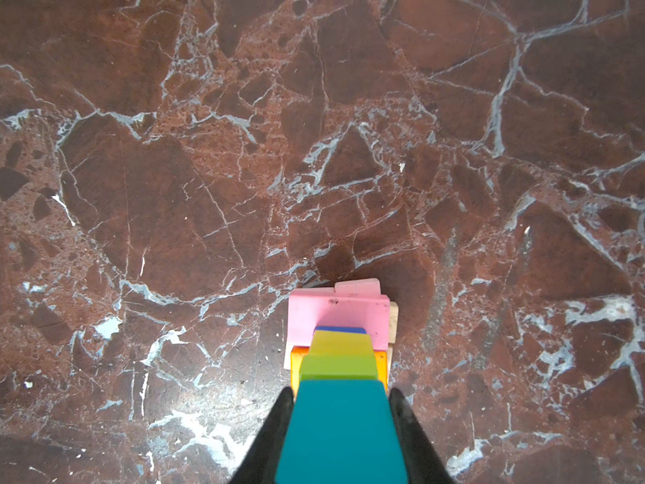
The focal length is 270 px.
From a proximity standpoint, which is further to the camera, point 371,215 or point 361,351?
point 371,215

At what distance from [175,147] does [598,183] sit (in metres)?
0.315

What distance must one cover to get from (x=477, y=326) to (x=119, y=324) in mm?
274

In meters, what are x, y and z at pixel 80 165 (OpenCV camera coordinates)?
(-0.185, -0.055, 0.220)

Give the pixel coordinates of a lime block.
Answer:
(340, 366)

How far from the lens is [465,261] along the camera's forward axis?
0.650 feet

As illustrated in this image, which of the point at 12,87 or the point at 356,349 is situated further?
the point at 12,87

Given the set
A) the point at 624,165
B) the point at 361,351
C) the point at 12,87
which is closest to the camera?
the point at 361,351

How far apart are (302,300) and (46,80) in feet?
0.831

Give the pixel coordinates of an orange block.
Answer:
[295, 364]

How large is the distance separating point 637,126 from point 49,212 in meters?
0.445

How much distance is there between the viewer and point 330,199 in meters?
0.205

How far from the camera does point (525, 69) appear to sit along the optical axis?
19.2 centimetres

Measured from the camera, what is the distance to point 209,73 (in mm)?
210

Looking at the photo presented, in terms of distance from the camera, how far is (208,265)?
8.42 inches

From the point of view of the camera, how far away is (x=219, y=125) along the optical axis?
21.1 centimetres

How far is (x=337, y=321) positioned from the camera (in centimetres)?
16.2

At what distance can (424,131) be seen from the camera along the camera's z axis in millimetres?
199

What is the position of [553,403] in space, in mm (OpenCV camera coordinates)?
(174, 114, 195)

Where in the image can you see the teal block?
[342,432]
